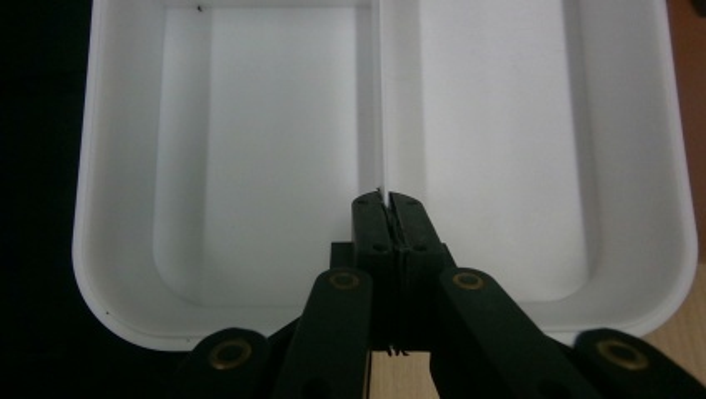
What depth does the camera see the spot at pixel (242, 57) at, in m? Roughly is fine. Roughly 0.19 meters from the viewpoint.
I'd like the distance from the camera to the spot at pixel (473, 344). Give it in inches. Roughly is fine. The spot at pixel (473, 344) sits about 2 inches away.
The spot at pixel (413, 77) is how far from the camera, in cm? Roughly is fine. Looks like 19 centimeters.
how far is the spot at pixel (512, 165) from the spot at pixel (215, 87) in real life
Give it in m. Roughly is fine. About 0.16 meters.
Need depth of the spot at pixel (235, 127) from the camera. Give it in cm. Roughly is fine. It's roughly 19 centimeters from the lens.
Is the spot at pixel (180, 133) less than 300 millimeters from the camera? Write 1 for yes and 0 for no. 1
